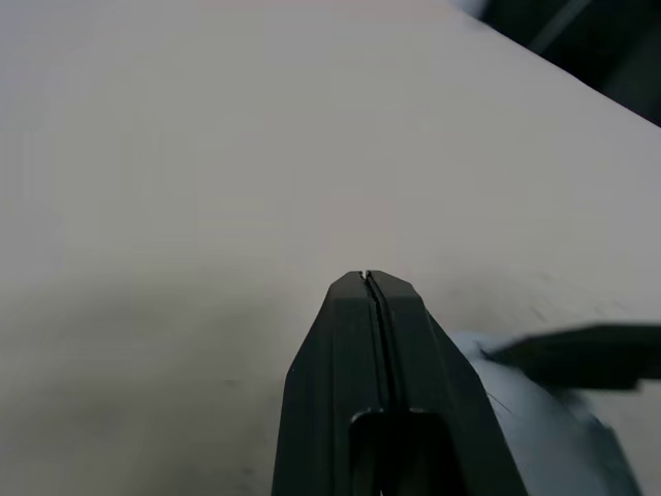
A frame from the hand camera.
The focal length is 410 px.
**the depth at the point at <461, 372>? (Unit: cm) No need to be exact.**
6 centimeters.

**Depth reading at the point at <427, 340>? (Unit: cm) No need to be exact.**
7 centimeters.

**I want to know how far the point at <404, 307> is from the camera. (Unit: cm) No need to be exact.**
7 centimeters.

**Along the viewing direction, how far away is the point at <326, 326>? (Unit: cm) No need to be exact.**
7 centimeters.

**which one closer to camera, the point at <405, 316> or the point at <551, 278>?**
The point at <405, 316>.

